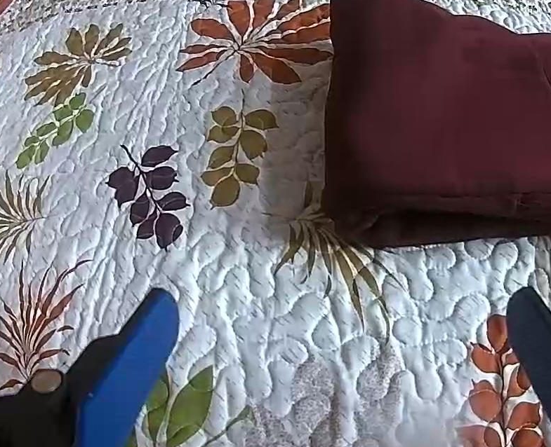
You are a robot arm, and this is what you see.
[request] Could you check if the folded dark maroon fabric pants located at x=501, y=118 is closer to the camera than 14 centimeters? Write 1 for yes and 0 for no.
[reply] 0
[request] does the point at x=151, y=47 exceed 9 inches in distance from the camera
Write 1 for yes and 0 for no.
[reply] 1
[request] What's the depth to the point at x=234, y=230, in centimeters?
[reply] 29.4 centimeters
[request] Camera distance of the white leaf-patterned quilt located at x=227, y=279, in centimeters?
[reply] 27.8 centimeters
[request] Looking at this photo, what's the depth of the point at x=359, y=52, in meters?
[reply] 0.284 meters
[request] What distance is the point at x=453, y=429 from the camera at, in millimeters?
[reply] 215 millimeters
